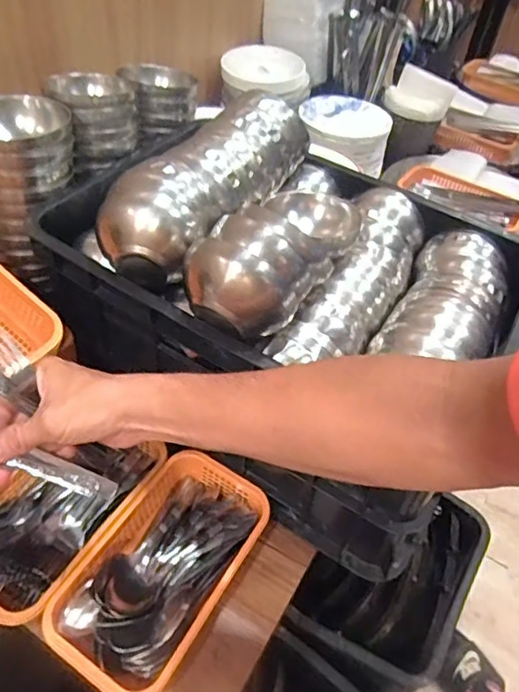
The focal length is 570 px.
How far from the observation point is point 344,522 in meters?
0.652

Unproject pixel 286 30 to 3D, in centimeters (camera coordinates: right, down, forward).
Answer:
(5.7, -66.0, 112.4)

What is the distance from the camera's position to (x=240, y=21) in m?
1.046

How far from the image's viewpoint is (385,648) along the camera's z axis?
1.013 meters

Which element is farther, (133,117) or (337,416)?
(133,117)

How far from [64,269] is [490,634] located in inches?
48.19

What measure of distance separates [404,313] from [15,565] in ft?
1.472

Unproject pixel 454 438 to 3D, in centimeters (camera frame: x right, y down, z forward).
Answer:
(12.3, 5.7, 36.1)

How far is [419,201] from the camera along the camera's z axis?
694 mm

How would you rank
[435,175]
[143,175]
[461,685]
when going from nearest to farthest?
[143,175] → [435,175] → [461,685]

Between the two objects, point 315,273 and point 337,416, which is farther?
point 315,273

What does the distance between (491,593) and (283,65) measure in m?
1.275

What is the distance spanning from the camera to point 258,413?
1.382 ft

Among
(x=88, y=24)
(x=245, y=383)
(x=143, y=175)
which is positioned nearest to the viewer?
(x=245, y=383)

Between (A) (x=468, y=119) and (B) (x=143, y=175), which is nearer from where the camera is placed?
(B) (x=143, y=175)

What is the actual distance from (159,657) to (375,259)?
0.451 m

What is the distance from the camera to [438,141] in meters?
1.161

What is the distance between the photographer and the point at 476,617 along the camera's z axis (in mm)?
1326

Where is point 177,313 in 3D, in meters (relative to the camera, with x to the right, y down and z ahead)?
(-0.078, -0.032, 0.536)

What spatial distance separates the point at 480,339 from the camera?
561 mm

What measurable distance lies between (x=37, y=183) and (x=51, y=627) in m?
0.449

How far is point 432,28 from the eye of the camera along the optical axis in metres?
1.330

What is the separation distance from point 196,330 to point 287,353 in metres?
0.089
